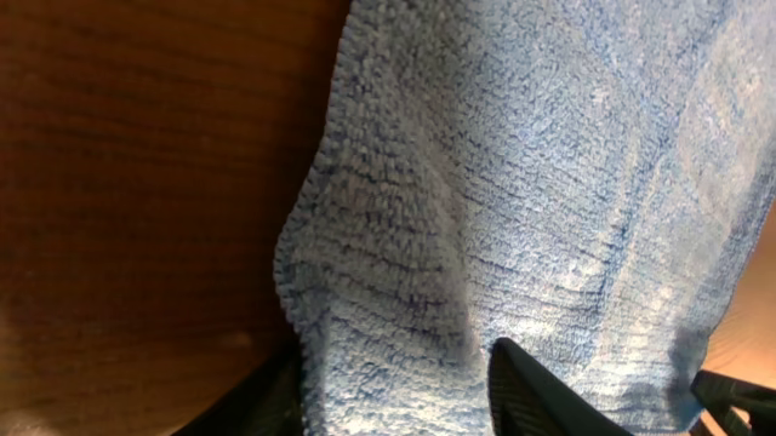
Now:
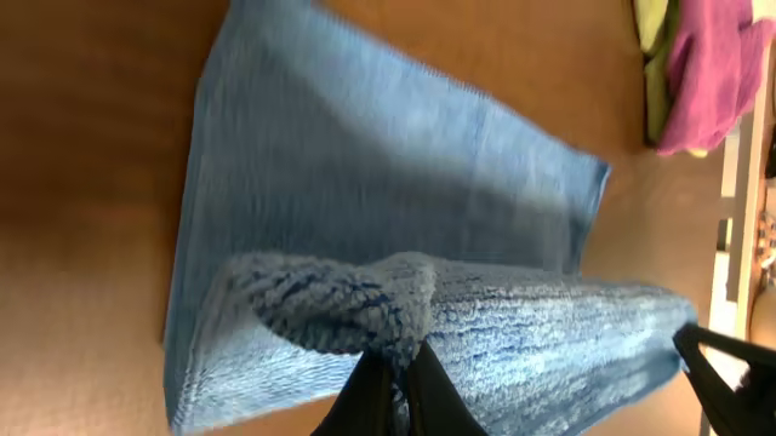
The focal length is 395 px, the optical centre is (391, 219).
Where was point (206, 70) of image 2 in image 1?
out of view
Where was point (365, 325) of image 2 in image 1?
moved
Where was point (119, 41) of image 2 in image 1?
out of view
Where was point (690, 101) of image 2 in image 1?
out of view
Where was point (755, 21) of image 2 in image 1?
out of view
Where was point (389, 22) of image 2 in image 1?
out of view
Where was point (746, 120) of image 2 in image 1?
out of view
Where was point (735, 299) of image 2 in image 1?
out of view
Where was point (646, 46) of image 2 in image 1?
out of view
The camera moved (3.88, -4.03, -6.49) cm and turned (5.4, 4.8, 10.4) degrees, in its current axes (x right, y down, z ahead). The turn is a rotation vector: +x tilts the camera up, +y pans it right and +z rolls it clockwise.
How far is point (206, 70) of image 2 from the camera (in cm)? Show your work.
Match in image 1: out of view, so can't triangulate
Depth ≈ 13.7 cm
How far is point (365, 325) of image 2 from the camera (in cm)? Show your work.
Match in image 1: it moved, so can't triangulate
Depth ≈ 8.6 cm
